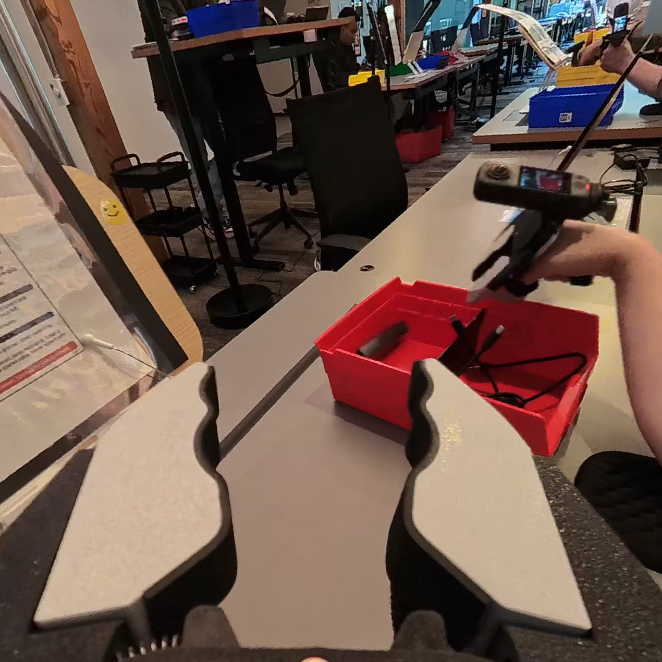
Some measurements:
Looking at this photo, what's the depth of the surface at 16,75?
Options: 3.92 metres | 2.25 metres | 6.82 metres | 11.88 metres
3.92 metres

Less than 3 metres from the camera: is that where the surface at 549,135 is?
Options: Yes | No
Yes

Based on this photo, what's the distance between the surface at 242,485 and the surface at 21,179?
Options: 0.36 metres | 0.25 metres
0.36 metres

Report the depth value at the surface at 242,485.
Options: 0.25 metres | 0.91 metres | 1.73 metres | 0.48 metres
0.48 metres

